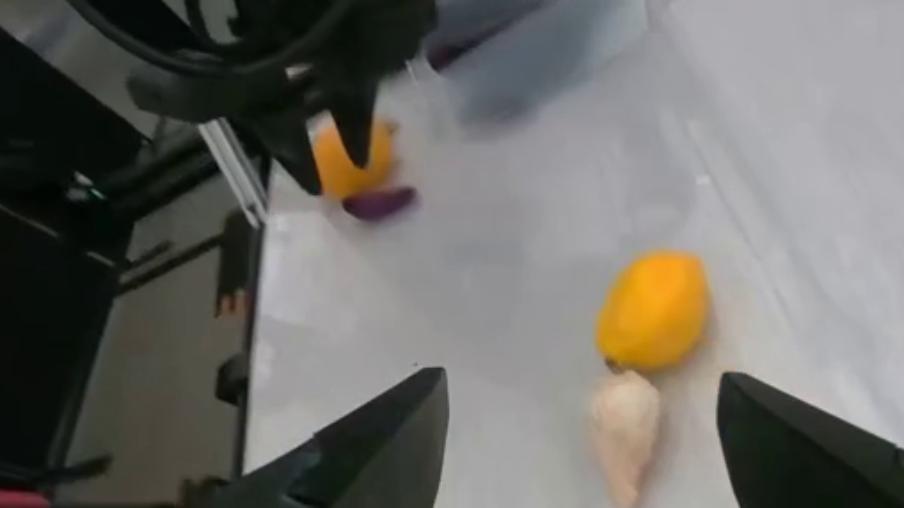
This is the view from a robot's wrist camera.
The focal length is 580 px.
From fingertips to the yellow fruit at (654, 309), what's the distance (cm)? Around 17.7 cm to the yellow fruit at (654, 309).
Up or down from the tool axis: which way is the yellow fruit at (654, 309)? The gripper should go down.
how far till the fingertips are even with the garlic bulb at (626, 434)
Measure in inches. About 5.1 in.
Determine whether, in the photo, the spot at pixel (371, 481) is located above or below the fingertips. The spot at pixel (371, 481) appears below the fingertips in the photo.
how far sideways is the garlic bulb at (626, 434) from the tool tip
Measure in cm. Estimate: 3.1 cm to the right.
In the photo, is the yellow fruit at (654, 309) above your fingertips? Yes.
